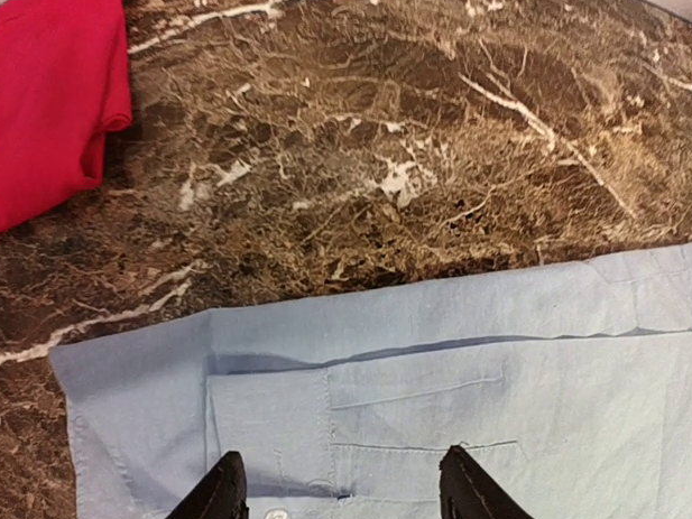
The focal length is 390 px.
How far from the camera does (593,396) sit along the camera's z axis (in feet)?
0.62

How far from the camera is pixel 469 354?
187mm

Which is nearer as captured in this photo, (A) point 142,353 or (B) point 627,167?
(A) point 142,353

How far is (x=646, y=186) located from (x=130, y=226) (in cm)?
36.7

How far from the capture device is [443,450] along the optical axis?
176 mm

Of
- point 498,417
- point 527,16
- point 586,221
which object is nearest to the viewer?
point 498,417

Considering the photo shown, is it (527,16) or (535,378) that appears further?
(527,16)

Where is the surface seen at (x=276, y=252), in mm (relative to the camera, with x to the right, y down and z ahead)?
(-36, -3, 196)

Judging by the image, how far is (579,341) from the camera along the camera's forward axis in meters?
0.19

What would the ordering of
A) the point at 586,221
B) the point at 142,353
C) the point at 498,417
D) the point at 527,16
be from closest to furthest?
the point at 142,353
the point at 498,417
the point at 586,221
the point at 527,16

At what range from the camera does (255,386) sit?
0.17 m

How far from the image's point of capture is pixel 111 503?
147 millimetres

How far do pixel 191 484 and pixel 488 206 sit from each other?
22.3 cm

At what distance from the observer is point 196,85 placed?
0.21 metres

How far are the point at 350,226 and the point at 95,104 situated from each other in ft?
0.54

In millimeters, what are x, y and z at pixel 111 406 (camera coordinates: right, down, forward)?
(-114, 72, 155)

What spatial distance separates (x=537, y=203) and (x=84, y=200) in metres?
0.28

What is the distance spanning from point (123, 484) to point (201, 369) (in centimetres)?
8.0

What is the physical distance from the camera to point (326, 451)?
0.17 meters

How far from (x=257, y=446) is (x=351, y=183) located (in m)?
0.14

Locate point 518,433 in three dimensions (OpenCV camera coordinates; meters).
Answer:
(0.096, 0.095, 0.183)

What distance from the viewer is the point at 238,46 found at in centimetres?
21.6

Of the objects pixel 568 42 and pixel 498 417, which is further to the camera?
pixel 568 42
